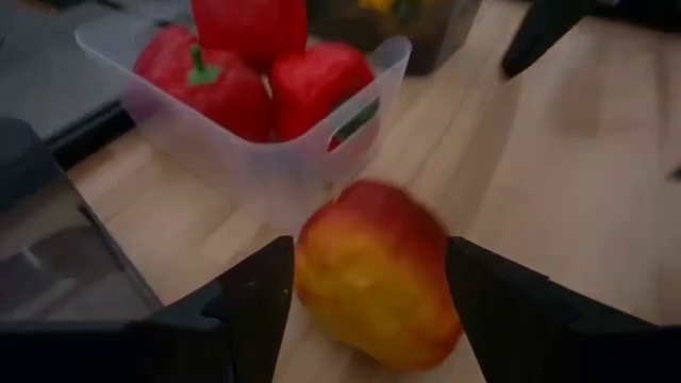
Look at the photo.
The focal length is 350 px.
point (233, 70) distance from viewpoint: 8.3 inches.
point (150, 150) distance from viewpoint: 10.6 inches.
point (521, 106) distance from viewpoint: 12.4 inches.
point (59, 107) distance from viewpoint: 10.9 inches.
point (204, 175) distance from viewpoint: 9.2 inches.
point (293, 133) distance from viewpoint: 8.5 inches.
